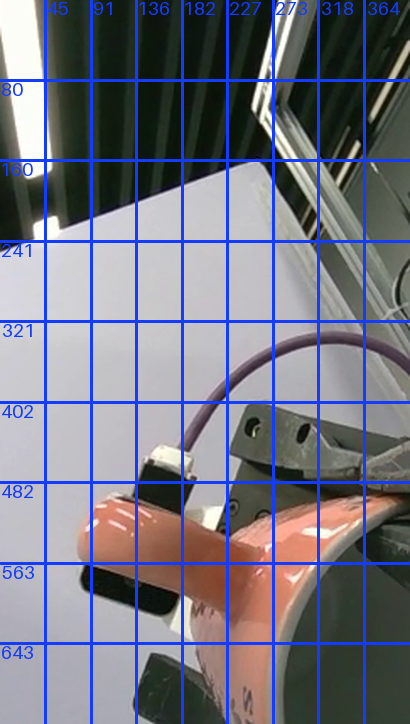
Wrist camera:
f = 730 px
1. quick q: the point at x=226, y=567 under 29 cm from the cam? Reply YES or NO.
YES
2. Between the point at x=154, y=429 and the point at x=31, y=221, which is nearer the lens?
the point at x=154, y=429
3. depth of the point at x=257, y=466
27.3 cm
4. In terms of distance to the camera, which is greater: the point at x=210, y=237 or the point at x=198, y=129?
the point at x=198, y=129
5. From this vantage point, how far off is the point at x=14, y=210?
348.6 cm
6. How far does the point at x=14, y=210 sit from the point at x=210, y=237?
268.3 cm
